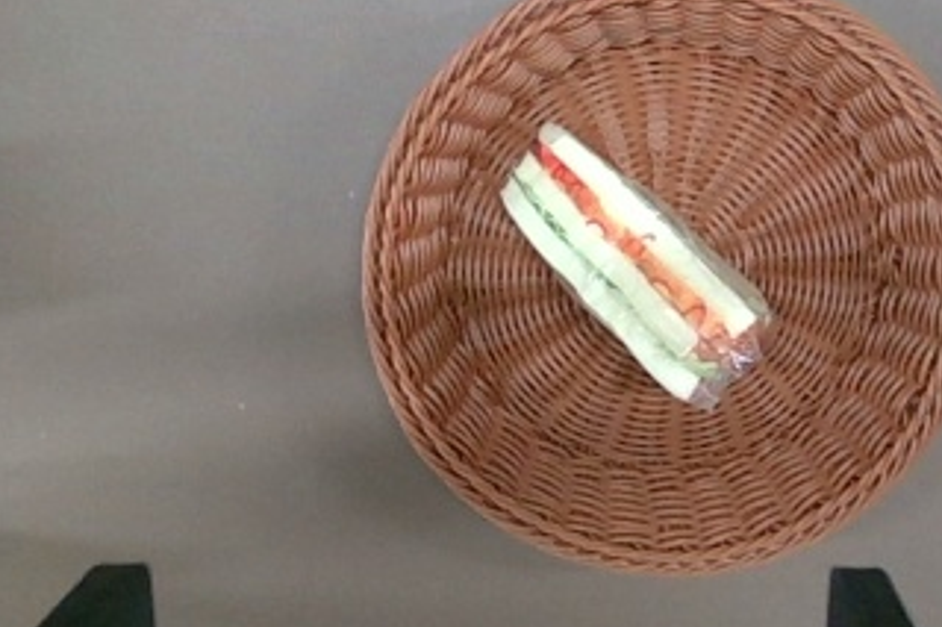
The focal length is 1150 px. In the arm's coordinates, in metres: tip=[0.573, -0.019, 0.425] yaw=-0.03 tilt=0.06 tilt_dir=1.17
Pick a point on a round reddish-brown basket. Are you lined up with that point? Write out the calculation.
Round reddish-brown basket: at (725, 83)
Going straight down, the gripper lands at: (535, 248)
Error right in the image ≈ 0.094 m
Error up in the image ≈ 0.075 m
Image right, in the arm's axes = (cos(yaw), sin(yaw)) = (cos(-0.03), sin(-0.03)) = (1.000, -0.030)
Image up, in the arm's axes = (-sin(yaw), cos(yaw)) = (0.030, 1.000)
Move = error right * image right + error up * image up = 0.094 * (1.000, -0.030) + 0.075 * (0.030, 1.000) = (0.096, 0.072) m
Goal = tip + move = (0.573, -0.019) + (0.096, 0.072) = (0.669, 0.053) m
Length of the move = sqrt(0.096^2 + 0.072^2) = 0.120 m
Lined up (within 0.02 m)? 0.120 >= 0.02, so no
